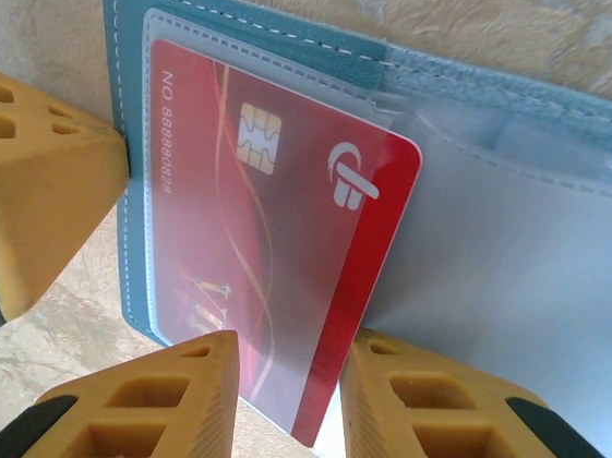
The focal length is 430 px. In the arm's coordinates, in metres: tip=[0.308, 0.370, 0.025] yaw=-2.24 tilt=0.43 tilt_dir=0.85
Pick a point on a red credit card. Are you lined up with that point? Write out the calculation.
Red credit card: pixel (270, 252)
Going straight down, the gripper lands at: (292, 345)
Gap right in the picture ≈ -0.005 m
Gap up in the picture ≈ 0.023 m
Picture right, in the arm's axes = (cos(yaw), sin(yaw)) = (cos(-2.24), sin(-2.24)) = (-0.620, -0.784)
Picture up, in the arm's axes = (-sin(yaw), cos(yaw)) = (0.784, -0.620)
Move = gap right × picture right + gap up × picture up = -0.005 × (-0.620, -0.784) + 0.023 × (0.784, -0.620) = (0.021, -0.010) m
New position = tip + move = (0.308, 0.370) + (0.021, -0.010) = (0.329, 0.360) m
Distance to move = √(0.021² + (-0.010)²) = 0.023 m
Lined up (within 0.02 m)? 0.023 ≥ 0.02, so no
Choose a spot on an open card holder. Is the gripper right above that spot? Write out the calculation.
Open card holder: pixel (270, 26)
Going straight down, the gripper lands at: (292, 345)
Gap right in the picture ≈ -0.007 m
Gap up in the picture ≈ 0.065 m
Picture right, in the arm's axes = (cos(yaw), sin(yaw)) = (cos(-2.24), sin(-2.24)) = (-0.620, -0.784)
Picture up, in the arm's axes = (-sin(yaw), cos(yaw)) = (0.784, -0.620)
Move = gap right × picture right + gap up × picture up = -0.007 × (-0.620, -0.784) + 0.065 × (0.784, -0.620) = (0.055, -0.035) m
New position = tip + move = (0.308, 0.370) + (0.055, -0.035) = (0.363, 0.335) m
Distance to move = √(0.055² + (-0.035)²) = 0.065 m
Lined up (within 0.02 m)? 0.065 ≥ 0.02, so no
